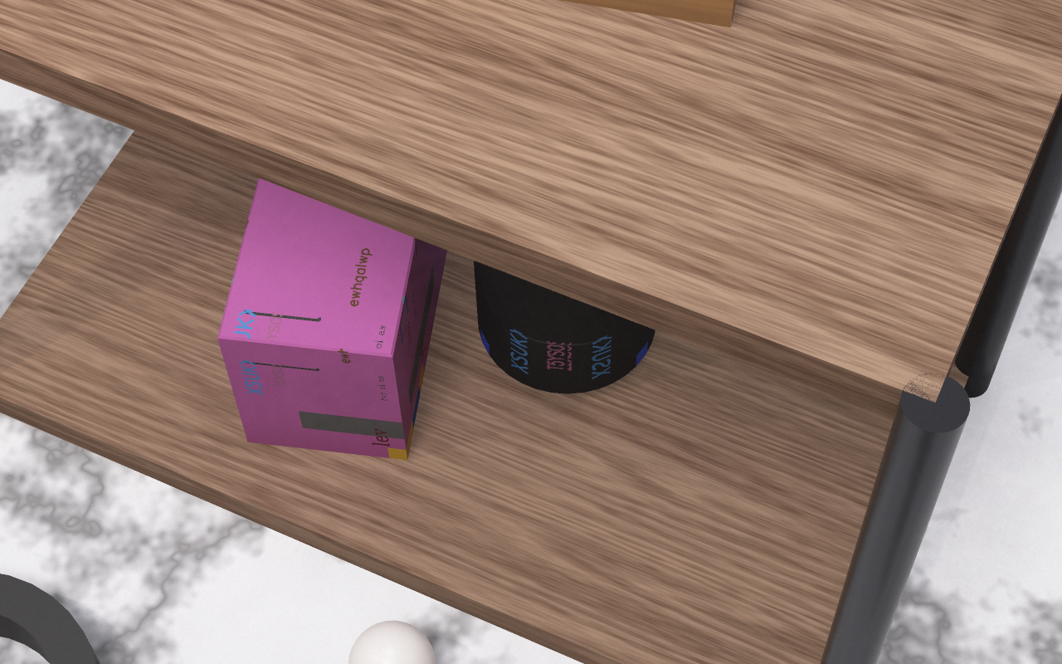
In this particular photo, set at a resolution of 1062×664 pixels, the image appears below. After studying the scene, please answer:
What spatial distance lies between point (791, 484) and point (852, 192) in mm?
243

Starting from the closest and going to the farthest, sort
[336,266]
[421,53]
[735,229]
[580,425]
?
[735,229] < [421,53] < [336,266] < [580,425]

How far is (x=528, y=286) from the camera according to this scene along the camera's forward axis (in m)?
0.67

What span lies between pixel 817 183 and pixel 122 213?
1.231 ft

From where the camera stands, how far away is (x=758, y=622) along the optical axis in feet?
2.24

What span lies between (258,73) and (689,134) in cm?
11.4

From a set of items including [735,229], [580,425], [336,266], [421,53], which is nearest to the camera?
[735,229]

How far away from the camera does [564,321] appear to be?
68.3cm

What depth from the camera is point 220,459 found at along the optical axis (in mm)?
721

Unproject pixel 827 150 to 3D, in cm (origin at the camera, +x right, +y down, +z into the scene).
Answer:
(7.6, -4.6, 49.4)

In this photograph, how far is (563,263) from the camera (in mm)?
478

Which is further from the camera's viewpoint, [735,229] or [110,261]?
[110,261]

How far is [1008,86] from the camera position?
1.654 ft

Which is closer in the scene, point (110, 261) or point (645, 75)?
point (645, 75)

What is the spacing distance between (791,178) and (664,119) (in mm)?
37

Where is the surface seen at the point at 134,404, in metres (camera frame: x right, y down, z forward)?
(-0.150, 0.027, 0.733)

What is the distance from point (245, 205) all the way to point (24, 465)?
0.14m

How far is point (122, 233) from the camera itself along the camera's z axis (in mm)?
775

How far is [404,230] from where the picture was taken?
1.638 feet

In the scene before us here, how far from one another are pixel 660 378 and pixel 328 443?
0.419ft

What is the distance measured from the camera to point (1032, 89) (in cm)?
50.4

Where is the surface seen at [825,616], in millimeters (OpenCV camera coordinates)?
(104, 100, 685)

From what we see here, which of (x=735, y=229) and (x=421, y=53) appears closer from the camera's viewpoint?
(x=735, y=229)
